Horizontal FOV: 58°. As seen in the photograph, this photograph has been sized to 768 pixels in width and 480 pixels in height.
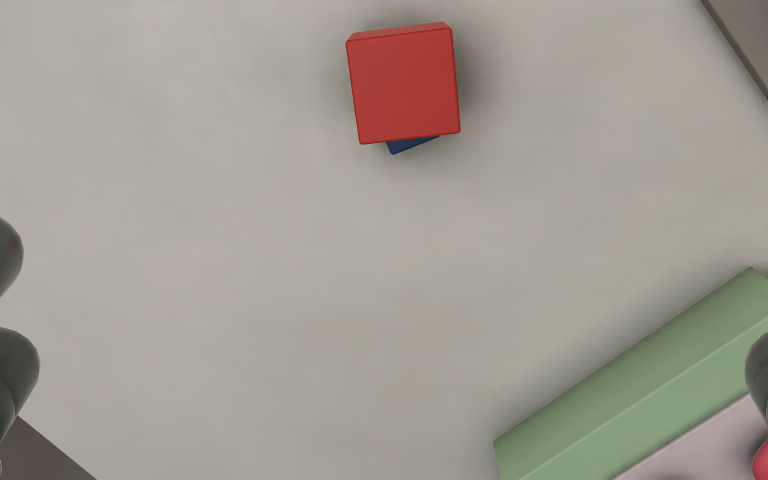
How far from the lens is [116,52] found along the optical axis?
462 millimetres

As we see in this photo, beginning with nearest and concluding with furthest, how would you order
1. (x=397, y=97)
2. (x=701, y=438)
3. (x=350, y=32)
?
(x=397, y=97), (x=350, y=32), (x=701, y=438)

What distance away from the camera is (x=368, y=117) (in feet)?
1.314

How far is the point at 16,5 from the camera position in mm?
452

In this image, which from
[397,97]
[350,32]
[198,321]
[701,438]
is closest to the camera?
[397,97]

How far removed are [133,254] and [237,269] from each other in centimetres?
7.7

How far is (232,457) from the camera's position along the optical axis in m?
0.577

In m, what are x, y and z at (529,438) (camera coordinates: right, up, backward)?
(0.112, -0.153, -0.535)

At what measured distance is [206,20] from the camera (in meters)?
0.454

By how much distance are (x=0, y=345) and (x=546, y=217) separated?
1.376 ft

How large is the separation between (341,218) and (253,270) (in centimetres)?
7.8

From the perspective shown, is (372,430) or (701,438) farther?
(372,430)

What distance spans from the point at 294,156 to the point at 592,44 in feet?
0.702

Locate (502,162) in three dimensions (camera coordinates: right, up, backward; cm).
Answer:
(8.3, 5.4, -48.4)

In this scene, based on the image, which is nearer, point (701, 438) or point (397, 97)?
point (397, 97)

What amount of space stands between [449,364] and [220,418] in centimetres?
19.2

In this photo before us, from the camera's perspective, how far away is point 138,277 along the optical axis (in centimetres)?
52.0

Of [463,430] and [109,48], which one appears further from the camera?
[463,430]

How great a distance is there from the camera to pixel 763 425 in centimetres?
48.1

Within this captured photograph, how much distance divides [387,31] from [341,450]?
0.341 m

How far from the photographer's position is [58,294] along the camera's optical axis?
526 mm

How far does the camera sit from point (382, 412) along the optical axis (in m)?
0.559

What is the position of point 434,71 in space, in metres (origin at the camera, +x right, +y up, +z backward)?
(0.029, 0.095, -0.391)
